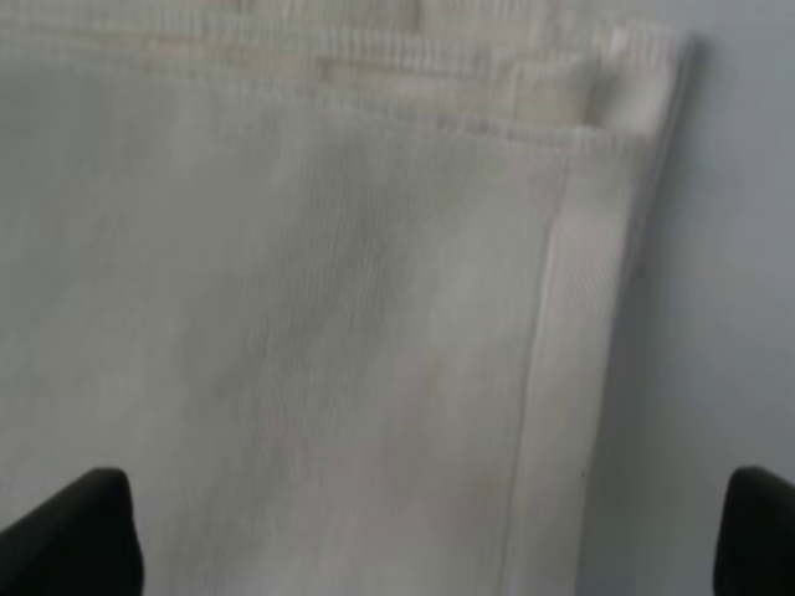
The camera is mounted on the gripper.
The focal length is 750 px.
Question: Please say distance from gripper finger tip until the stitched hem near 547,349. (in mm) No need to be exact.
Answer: Something like 94 mm.

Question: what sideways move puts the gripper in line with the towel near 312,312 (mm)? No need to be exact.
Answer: That's 26 mm to the left.

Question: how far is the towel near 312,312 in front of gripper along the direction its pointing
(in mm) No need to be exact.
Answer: About 78 mm along the axis.

